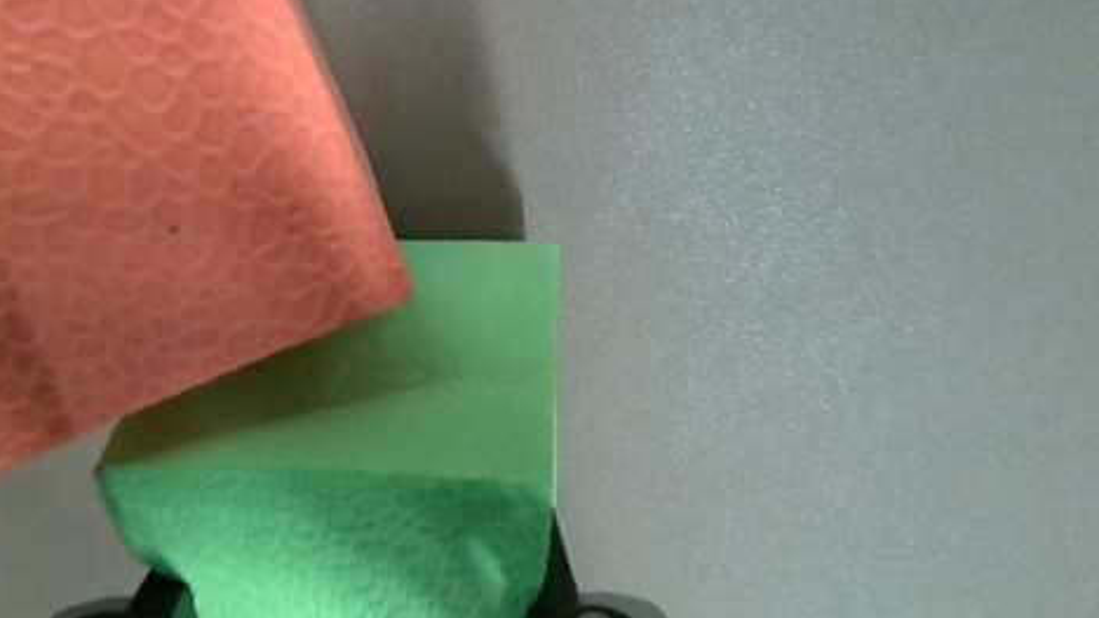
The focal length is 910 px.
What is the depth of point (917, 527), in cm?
20.3
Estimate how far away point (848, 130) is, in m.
0.168
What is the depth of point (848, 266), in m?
0.178
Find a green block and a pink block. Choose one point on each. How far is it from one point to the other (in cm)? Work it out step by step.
Green block: pixel (348, 494), depth ≈ 10.9 cm
Pink block: pixel (41, 130), depth ≈ 9.7 cm
Difference in the image plane ≈ 5.3 cm
Depth difference = 10.9 - 9.7 = 1.2 cm
Distance = √(difference in the image plane² + depth difference²) = √(5.3² + 1.2²) = 5.4 cm
